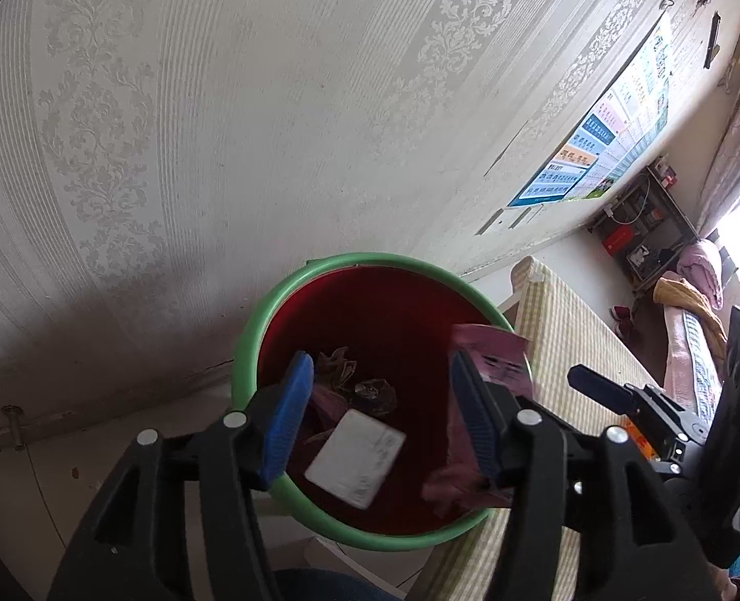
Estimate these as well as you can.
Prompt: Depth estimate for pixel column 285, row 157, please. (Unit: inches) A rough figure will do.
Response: 9

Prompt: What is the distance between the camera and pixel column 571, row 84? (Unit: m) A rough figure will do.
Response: 0.30

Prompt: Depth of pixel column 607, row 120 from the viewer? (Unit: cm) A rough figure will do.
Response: 47

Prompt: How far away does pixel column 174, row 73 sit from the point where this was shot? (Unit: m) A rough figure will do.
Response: 0.12

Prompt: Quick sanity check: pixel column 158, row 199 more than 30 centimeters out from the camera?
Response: No

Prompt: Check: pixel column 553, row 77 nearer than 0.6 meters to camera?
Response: Yes

